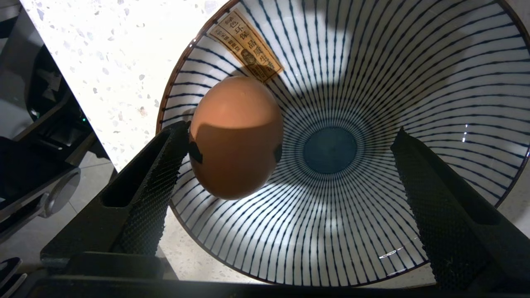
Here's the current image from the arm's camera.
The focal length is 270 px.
For the tan sticker to end up at the wide striped bowl located at x=413, y=64, does it shift right or left?
right
Is the tan sticker narrow enough relative to a 0.03 m gripper opening?
yes
